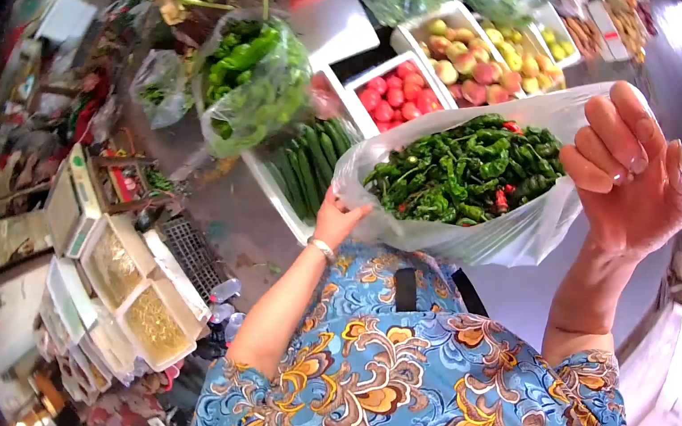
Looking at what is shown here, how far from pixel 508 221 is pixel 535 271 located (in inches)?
44.91

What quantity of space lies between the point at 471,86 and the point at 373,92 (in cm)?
34.3

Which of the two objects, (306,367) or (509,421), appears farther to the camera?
(306,367)

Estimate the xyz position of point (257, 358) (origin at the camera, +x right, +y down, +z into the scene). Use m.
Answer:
(-0.117, 0.193, 0.321)

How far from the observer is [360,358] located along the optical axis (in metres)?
0.204

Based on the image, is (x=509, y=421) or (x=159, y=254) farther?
(x=159, y=254)

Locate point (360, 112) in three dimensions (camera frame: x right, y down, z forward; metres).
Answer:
(0.059, -0.331, 0.859)

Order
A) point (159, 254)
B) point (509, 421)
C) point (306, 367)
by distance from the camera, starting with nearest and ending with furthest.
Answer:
point (509, 421) → point (306, 367) → point (159, 254)

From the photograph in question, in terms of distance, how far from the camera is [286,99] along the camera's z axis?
0.727 meters

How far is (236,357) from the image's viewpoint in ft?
1.036

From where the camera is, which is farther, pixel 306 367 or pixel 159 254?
pixel 159 254

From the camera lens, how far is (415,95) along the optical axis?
86.3cm

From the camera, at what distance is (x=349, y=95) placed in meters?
0.846

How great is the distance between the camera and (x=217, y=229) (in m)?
1.310

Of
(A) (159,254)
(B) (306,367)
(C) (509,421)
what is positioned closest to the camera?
(C) (509,421)

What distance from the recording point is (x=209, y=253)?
1.277m

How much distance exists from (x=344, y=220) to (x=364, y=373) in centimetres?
29.0

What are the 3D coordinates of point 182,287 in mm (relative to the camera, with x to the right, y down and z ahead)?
(-615, 278, 895)

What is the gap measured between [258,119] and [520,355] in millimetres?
793

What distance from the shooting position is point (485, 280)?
1.104 m

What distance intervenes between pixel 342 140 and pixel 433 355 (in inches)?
30.23

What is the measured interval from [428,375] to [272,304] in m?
0.261

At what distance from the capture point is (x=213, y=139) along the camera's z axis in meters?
0.704
